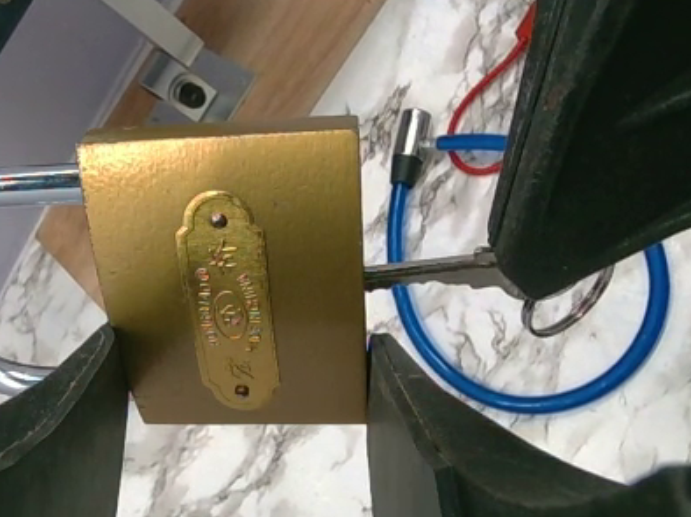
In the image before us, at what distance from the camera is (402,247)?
54.5cm

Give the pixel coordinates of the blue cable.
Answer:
[641, 349]

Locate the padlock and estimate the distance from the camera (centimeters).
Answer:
[228,270], 12.5 centimeters

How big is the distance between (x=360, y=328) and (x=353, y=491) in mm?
410

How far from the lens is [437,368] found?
49.9 centimetres

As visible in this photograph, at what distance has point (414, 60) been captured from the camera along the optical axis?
58.6cm

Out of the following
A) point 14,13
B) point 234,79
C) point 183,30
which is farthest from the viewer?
point 234,79

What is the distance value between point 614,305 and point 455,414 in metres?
0.40

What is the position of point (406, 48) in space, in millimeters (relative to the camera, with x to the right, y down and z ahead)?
(51, -179, 593)

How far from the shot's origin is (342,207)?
12.1 cm

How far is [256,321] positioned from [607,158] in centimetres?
6.7

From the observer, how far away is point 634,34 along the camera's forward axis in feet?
0.31

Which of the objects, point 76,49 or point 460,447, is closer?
point 460,447

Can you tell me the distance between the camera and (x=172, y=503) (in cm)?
57.6

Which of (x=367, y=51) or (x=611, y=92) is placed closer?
(x=611, y=92)

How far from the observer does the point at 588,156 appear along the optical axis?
10.9 centimetres

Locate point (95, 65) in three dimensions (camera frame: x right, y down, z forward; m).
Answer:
(-0.274, -0.212, 0.732)

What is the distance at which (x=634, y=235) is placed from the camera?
121mm

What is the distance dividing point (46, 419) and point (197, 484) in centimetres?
51.5
